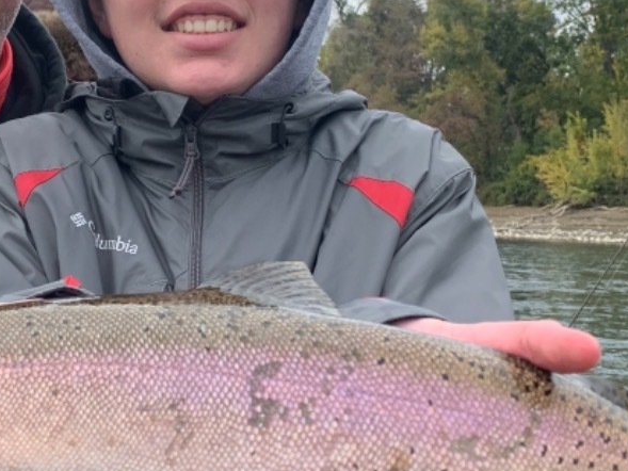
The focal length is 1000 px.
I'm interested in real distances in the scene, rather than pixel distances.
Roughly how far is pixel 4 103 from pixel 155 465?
1.77m

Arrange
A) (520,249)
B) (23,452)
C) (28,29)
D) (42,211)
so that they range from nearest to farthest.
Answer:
(23,452)
(42,211)
(28,29)
(520,249)

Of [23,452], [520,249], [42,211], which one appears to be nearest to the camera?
[23,452]

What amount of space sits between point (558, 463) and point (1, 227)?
1351 millimetres

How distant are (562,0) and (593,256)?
25542 millimetres

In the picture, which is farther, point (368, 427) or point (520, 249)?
point (520, 249)

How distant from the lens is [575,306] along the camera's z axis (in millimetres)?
20868

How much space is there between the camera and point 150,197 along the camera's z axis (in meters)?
2.52

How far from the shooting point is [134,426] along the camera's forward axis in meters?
2.02

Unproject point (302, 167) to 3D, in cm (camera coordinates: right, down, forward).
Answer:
(-3, -17, 254)

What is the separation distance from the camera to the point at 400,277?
7.86ft

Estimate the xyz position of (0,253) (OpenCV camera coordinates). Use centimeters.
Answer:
(-74, 4, 227)

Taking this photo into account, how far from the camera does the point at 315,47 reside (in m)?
2.80

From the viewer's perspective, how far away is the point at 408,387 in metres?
2.09

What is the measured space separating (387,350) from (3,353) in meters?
0.81

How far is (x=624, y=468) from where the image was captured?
88.1 inches

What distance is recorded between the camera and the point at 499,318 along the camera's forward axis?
2.35 meters

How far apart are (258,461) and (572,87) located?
53000 millimetres

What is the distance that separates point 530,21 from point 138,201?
2137 inches

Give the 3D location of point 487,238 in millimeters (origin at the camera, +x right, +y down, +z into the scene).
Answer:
(411, 8, 2483)

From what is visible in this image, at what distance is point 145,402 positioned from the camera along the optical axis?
6.67 feet

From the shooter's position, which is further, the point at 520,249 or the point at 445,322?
the point at 520,249

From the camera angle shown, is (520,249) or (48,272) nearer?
(48,272)
